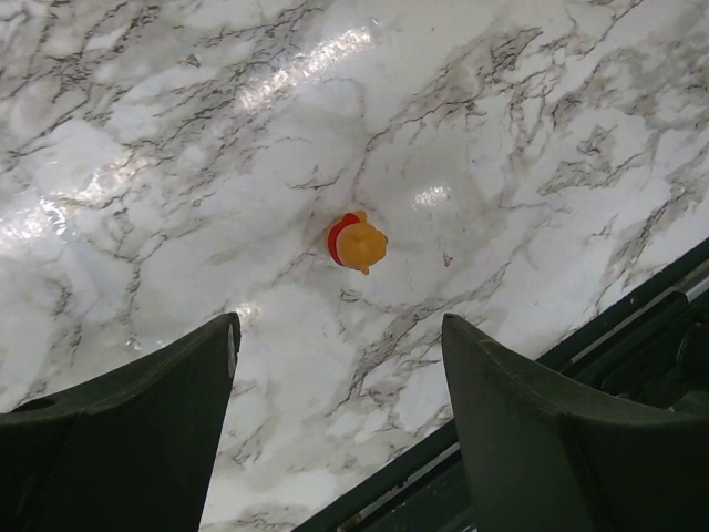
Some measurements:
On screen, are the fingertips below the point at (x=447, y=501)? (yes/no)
no
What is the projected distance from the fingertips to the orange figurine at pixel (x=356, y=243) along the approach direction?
about 68 millimetres
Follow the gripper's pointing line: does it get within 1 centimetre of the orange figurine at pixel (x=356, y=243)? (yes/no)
no
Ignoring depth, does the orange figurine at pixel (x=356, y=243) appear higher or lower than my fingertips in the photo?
higher
